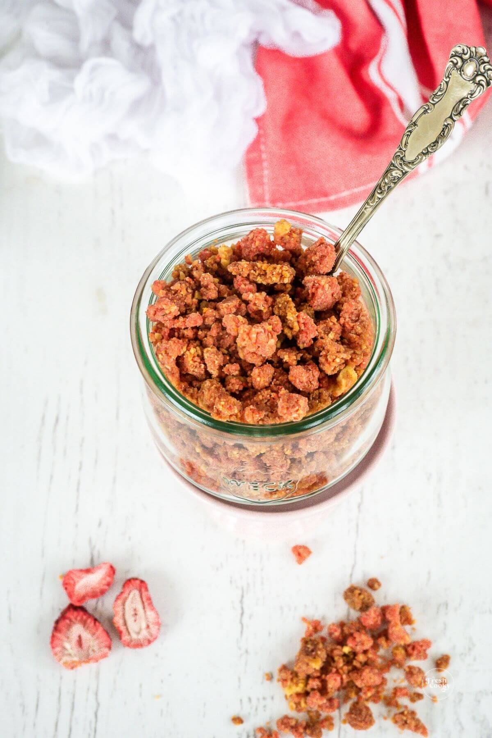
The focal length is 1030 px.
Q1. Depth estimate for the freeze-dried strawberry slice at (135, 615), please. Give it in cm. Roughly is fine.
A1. 45 cm

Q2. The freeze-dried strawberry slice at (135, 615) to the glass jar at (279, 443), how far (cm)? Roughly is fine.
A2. 14 cm

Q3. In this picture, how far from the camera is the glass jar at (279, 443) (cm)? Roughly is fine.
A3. 35 cm

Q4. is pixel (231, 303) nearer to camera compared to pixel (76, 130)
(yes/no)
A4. Yes

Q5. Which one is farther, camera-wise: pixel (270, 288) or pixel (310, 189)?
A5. Pixel (310, 189)

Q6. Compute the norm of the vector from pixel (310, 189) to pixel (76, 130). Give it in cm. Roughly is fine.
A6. 12 cm

